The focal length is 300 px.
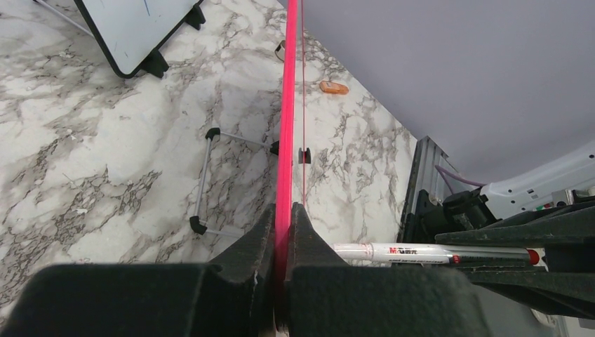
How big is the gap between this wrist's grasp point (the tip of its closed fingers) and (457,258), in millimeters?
95

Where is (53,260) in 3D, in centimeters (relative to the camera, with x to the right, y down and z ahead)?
(-22.4, 8.0, 27.3)

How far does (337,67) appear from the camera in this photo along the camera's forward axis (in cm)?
75.1

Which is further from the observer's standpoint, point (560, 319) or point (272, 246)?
point (560, 319)

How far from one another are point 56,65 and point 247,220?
29.5cm

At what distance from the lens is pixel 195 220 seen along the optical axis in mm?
362

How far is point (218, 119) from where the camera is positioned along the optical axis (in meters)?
0.459

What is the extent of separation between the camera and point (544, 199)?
1.518ft

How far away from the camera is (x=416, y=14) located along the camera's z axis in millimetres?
676

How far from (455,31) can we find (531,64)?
0.177m

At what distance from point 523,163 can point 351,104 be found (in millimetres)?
492

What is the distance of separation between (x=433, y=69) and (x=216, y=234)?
0.647 metres

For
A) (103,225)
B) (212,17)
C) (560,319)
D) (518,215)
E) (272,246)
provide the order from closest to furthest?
(272,246)
(518,215)
(103,225)
(212,17)
(560,319)

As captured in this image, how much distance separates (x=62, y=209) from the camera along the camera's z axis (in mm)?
294

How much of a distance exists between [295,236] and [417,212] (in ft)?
1.953

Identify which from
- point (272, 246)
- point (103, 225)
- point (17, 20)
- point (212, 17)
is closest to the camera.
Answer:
point (272, 246)

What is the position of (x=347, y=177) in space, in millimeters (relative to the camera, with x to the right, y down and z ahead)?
(89, 10, 574)

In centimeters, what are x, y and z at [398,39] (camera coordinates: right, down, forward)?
(23.4, -31.7, 72.3)

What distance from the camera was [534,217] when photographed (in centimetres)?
18.8

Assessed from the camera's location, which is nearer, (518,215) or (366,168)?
(518,215)

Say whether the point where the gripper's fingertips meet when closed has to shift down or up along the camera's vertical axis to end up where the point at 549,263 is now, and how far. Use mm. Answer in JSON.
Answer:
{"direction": "down", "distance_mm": 25}

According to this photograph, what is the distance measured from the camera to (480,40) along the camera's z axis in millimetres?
660

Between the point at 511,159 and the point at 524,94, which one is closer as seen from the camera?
the point at 524,94

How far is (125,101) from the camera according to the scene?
385mm

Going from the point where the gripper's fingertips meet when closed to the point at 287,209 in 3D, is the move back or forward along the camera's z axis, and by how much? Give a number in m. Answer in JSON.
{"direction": "back", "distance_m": 0.033}

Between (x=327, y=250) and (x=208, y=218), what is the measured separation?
0.316 metres

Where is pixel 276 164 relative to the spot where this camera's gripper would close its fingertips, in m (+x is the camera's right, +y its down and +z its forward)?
(-0.032, -0.031, 0.335)
